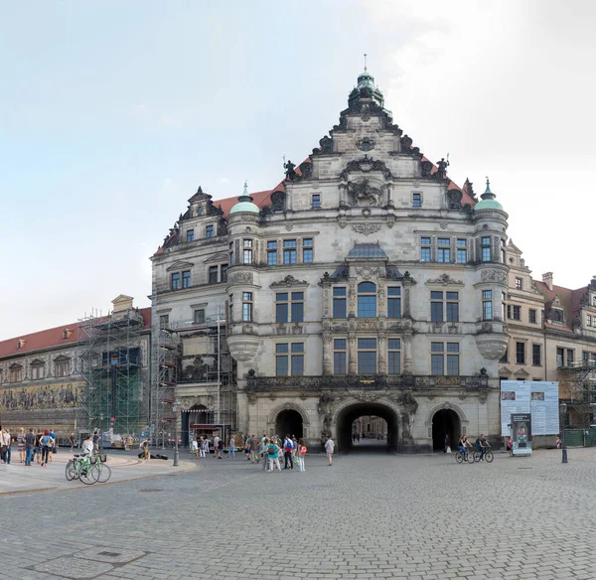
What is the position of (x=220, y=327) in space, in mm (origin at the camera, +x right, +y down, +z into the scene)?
(-6708, 3205, 58594)

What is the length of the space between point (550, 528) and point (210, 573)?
8136 millimetres

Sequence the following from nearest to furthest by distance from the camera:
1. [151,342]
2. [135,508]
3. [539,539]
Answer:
1. [539,539]
2. [135,508]
3. [151,342]

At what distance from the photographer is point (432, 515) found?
58.2ft

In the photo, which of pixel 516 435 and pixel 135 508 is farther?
pixel 516 435

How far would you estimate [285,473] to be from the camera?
34219 millimetres

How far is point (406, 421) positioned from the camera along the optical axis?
50844mm

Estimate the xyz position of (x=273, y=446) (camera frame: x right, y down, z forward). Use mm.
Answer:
(-1256, 8076, 35156)

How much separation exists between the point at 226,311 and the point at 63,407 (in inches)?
1022

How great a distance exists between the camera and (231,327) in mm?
54125

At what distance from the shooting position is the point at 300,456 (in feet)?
116

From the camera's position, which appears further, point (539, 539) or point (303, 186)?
point (303, 186)

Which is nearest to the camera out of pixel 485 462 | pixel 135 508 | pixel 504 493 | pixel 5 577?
pixel 5 577

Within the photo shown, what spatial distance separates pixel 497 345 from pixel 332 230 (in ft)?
51.7

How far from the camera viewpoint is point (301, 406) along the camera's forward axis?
52.7 m

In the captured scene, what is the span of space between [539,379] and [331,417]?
24.9 m

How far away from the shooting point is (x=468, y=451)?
45094 mm

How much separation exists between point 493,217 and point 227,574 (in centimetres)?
4714

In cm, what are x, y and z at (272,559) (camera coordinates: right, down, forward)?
(-47, 496, 1252)

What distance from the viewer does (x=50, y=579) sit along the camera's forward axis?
1102cm

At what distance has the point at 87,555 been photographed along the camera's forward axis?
1282 centimetres

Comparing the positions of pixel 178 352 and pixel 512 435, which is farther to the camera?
pixel 178 352

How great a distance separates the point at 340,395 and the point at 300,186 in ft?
56.9
